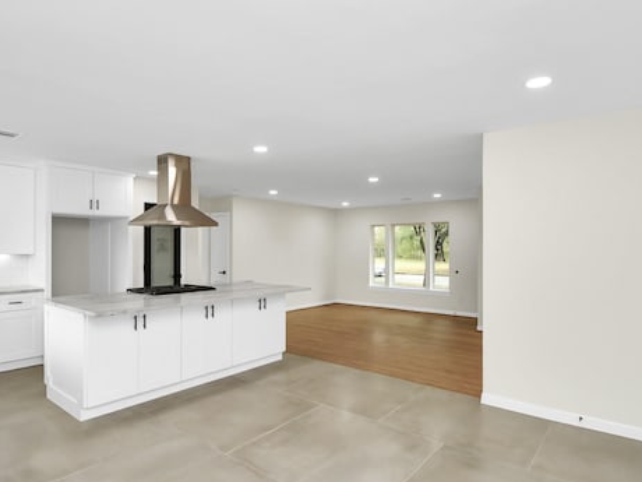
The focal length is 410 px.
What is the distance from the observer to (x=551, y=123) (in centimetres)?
331

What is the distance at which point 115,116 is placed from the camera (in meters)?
3.14

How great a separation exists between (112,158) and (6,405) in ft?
8.52

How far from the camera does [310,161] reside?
4850mm

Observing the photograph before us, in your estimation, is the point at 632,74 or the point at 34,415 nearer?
the point at 632,74

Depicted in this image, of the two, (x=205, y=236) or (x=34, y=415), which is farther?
(x=205, y=236)

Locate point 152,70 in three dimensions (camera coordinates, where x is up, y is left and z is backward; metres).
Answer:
(0.97, 0.96, -2.36)

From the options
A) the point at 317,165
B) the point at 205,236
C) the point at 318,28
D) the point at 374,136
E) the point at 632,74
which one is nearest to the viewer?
the point at 318,28

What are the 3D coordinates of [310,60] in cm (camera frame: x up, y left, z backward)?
(97, 6, -225)

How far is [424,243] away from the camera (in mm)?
9218

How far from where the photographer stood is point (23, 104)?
112 inches

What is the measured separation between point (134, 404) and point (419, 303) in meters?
6.76

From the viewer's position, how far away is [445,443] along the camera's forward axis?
2874 millimetres

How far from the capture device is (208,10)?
1.77 m

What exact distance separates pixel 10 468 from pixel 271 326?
2.73 meters

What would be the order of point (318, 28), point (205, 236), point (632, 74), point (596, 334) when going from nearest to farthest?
point (318, 28)
point (632, 74)
point (596, 334)
point (205, 236)

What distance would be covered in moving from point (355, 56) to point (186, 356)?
119 inches

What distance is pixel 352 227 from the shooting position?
10.1 meters

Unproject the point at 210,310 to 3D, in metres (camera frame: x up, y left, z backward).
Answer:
(-0.70, 1.11, -4.07)

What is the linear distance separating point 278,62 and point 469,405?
3.12 meters

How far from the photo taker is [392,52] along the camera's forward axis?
2163mm

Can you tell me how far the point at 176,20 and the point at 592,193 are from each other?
3029 mm

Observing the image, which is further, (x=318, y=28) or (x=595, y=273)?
(x=595, y=273)
